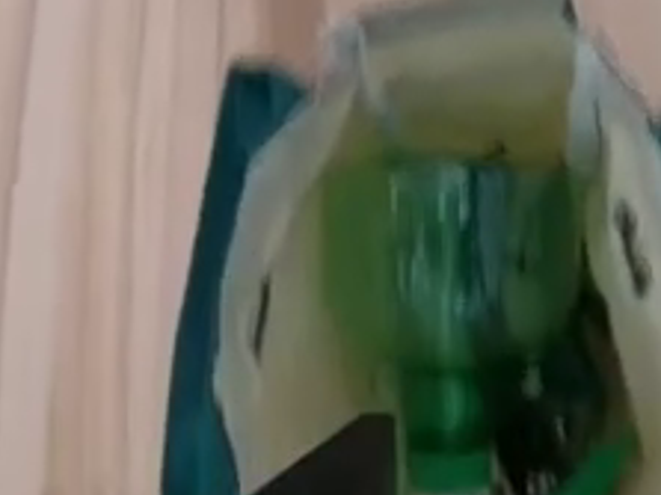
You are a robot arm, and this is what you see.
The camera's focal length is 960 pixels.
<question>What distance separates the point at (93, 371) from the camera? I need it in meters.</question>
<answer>Approximately 0.418m</answer>
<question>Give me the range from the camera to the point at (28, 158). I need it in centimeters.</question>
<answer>Approximately 46.2cm</answer>
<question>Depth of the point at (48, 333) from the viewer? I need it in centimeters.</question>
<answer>Approximately 42.9cm</answer>
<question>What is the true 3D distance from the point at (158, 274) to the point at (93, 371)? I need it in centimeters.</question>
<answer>Approximately 4.9cm</answer>
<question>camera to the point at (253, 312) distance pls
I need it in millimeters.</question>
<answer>Approximately 253mm</answer>
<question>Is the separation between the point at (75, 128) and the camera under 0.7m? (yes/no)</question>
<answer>Yes</answer>
